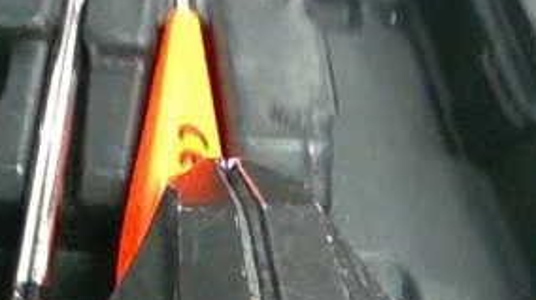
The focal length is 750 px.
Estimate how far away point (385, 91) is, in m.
0.146
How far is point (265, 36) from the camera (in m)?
0.128
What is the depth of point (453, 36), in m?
0.147
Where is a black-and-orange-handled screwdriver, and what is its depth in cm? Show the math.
Pixel: (178, 140)
Endpoints: (146, 111), (216, 125)
Size in the image = sqrt((216 - 146)^2 + (125 - 111)^2) = 71 px
Actual size: about 1.1 cm
Depth = focal length * actual size / size in the image = 750 * 1.1 / 71 = 11.6 cm
